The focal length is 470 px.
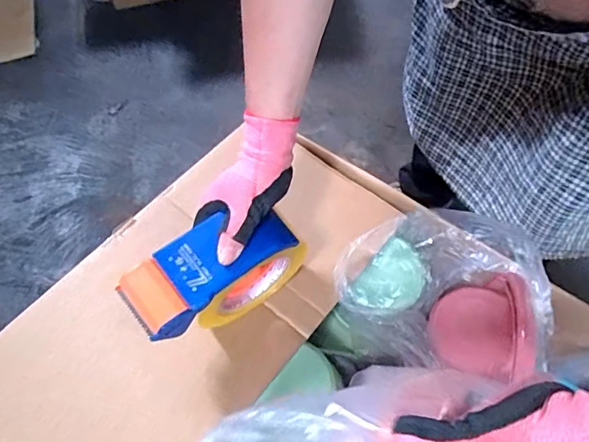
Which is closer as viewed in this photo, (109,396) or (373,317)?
(109,396)

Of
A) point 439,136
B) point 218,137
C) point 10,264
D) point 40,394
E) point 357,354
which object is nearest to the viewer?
point 40,394

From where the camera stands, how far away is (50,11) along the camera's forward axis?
1.459 m

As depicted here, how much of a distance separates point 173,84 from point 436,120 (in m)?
0.847

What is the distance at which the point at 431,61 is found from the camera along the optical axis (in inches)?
24.40

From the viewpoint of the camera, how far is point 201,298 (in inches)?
15.13

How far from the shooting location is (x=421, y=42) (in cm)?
62.5

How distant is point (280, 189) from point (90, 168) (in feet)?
2.905

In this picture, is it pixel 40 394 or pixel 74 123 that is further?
pixel 74 123

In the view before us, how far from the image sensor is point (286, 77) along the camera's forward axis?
385 mm

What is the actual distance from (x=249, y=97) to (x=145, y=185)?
80.1cm

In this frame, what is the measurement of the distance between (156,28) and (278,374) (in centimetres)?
128.1

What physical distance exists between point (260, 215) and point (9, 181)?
3.315ft

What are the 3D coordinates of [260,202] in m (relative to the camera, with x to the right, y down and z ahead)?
(-0.029, -0.016, 0.405)

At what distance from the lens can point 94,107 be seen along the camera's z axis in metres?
1.264

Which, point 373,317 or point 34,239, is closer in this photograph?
point 373,317

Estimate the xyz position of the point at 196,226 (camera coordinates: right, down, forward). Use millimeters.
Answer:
(-86, 5, 416)

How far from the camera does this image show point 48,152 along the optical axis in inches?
47.57

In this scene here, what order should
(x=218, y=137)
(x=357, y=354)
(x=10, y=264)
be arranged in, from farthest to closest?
(x=218, y=137), (x=10, y=264), (x=357, y=354)

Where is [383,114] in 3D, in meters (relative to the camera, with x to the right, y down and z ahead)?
(0.222, -0.266, 1.169)

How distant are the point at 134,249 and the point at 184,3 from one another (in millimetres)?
1187

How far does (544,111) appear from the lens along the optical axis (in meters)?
0.527

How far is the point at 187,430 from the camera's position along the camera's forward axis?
0.439 metres
